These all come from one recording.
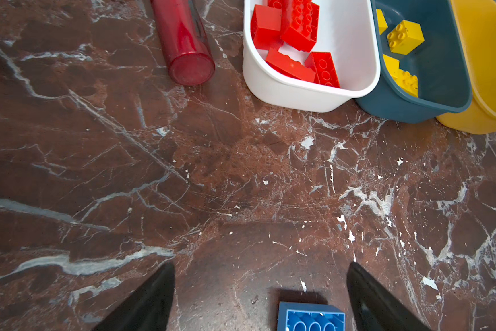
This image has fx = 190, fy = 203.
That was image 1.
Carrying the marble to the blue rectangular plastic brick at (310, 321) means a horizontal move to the right in the frame.
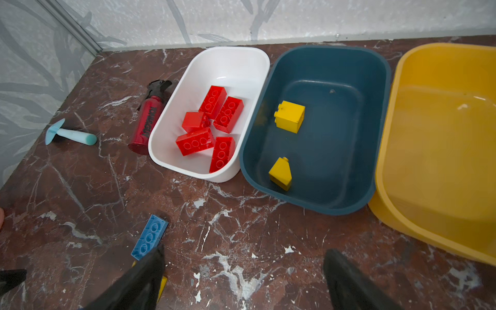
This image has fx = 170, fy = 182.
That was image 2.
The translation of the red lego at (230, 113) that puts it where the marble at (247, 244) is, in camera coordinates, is 3 centimetres to the right, 20 centimetres down and 8 centimetres back.
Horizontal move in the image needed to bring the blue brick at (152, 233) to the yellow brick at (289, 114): right.
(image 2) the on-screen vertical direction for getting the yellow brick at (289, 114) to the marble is down
